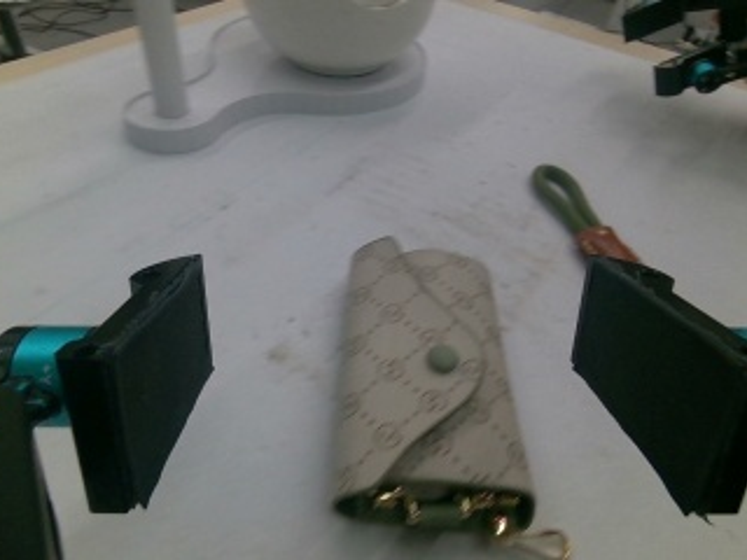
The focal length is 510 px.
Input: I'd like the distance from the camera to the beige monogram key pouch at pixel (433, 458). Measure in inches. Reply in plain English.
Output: Measured from the camera, the beige monogram key pouch at pixel (433, 458) is 6.0 inches away.
